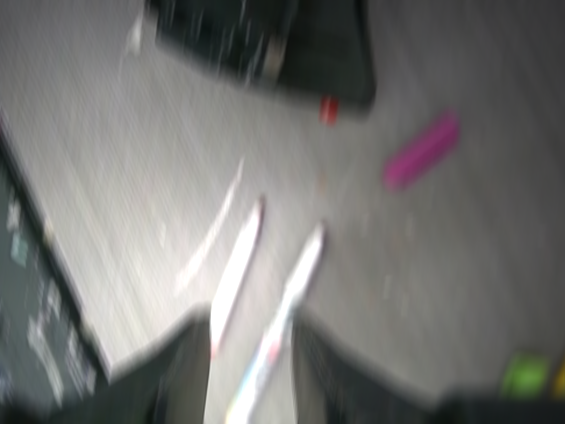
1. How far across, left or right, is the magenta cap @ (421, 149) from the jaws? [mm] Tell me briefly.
82 millimetres right, more or less.
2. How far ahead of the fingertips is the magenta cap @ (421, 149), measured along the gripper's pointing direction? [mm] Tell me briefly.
Still 105 millimetres.
